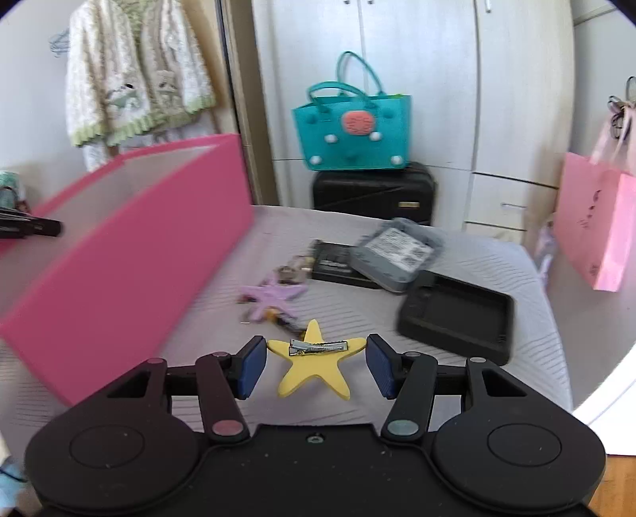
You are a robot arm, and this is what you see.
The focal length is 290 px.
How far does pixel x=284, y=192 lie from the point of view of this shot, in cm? Estimated at 114.7 centimetres.
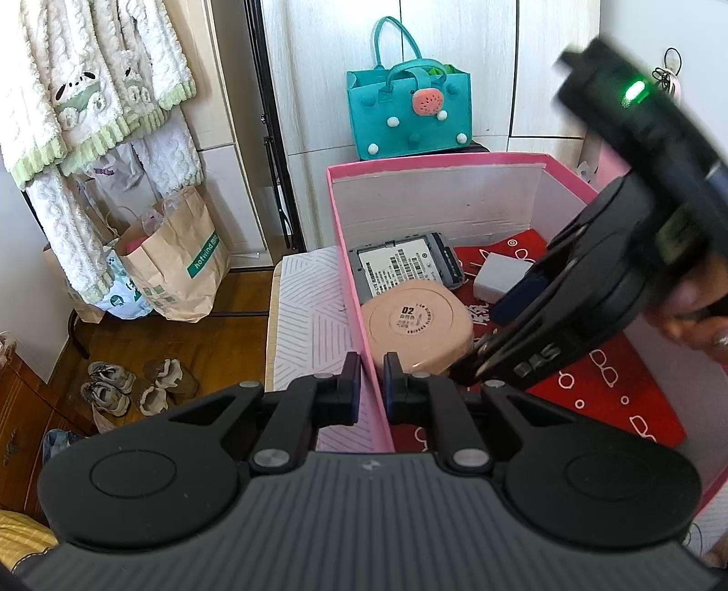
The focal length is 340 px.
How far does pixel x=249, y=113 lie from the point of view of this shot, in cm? Estimated at 103.6 centimetres.
